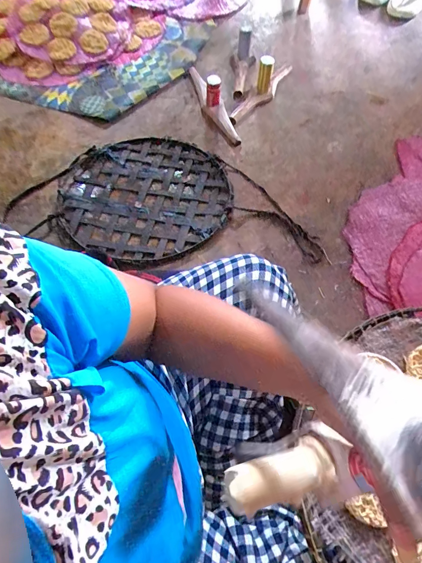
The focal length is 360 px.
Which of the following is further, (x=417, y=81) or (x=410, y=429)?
(x=417, y=81)

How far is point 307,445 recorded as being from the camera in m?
0.31

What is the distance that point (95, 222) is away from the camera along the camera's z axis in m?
0.79

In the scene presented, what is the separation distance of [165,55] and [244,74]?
0.23 m

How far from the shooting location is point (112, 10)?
1.08 meters

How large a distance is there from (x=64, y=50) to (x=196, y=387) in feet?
3.12

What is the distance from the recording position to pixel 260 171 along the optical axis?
2.938 feet

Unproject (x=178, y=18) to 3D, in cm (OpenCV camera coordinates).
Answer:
(-10.1, -81.0, 110.4)

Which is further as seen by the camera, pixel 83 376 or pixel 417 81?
pixel 417 81

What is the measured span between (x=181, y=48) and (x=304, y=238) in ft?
2.32

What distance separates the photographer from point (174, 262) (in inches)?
29.71

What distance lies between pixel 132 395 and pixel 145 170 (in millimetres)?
682

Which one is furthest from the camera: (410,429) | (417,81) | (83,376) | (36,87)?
(417,81)

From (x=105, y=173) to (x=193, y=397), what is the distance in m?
0.59

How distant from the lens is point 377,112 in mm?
977

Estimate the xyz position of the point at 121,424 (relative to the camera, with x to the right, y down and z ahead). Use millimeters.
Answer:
(-68, 108, 271)

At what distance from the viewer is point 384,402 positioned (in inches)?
7.07

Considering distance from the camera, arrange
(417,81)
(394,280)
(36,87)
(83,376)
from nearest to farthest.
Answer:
(83,376) → (394,280) → (36,87) → (417,81)

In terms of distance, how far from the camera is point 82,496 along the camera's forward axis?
0.764ft

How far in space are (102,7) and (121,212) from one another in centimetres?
67.3

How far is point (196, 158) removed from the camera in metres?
0.89

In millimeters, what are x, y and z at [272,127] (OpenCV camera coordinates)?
(163, -407, 950)

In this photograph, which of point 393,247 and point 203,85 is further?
point 203,85
